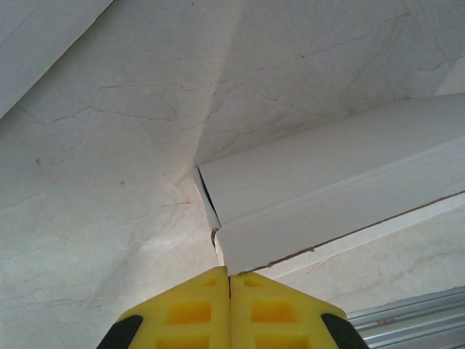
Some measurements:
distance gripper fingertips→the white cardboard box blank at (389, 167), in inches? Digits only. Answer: 3.3
